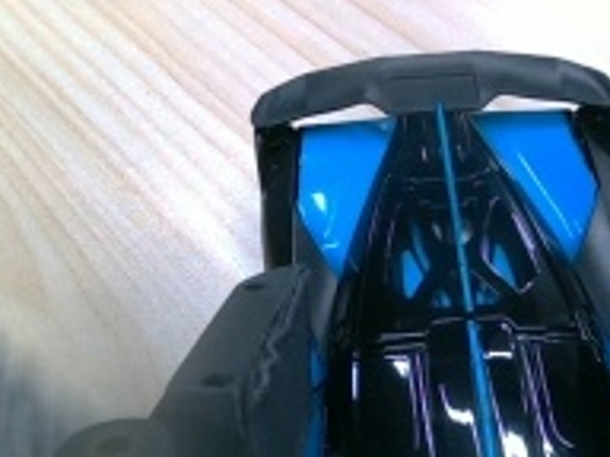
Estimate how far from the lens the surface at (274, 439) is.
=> 7.5 centimeters or so.
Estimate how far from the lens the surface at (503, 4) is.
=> 19.3 centimeters or so.
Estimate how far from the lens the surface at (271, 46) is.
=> 19.4 centimeters or so.
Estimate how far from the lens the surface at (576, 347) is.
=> 8.2 centimeters or so.
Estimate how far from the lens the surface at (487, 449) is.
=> 7.5 centimeters or so.
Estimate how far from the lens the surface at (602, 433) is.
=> 7.7 centimeters or so.
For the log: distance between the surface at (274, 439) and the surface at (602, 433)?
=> Estimated: 3.9 centimeters.
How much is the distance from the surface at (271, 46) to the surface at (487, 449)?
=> It comes to 14.3 centimeters.
